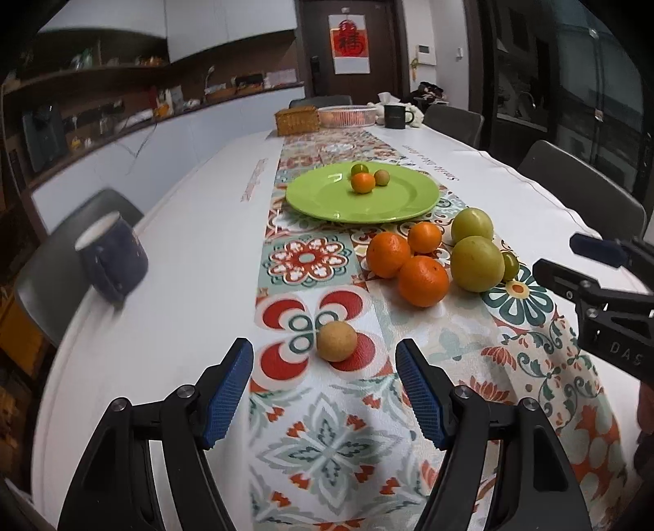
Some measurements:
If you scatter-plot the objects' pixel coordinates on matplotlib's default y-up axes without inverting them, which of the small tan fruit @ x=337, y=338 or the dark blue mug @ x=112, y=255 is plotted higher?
The small tan fruit.
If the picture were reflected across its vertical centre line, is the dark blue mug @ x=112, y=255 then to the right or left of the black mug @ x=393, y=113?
Right.
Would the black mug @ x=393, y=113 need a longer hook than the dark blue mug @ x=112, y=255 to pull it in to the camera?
Yes.
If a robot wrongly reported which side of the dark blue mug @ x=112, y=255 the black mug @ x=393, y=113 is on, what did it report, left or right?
Left.
